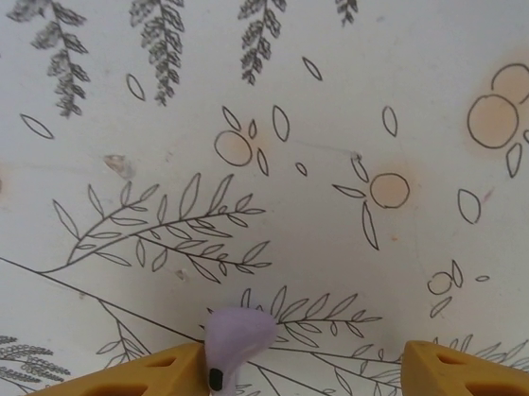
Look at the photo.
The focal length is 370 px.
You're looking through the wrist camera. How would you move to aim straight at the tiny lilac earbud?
Left: 1.5 cm, up: 1.3 cm
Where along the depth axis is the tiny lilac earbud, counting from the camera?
8.4 cm
